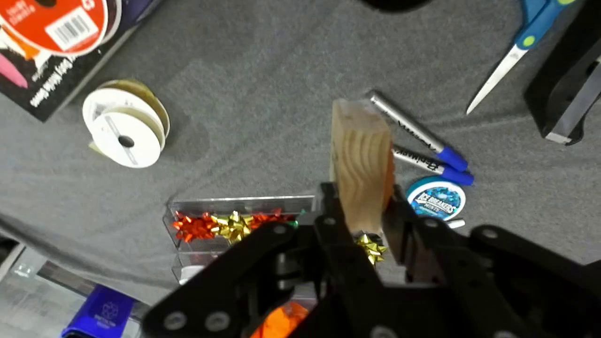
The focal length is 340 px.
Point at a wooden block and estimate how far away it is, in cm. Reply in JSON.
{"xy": [361, 164], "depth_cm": 15.4}
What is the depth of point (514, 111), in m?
0.414
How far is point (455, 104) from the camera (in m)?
0.412
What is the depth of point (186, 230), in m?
0.543
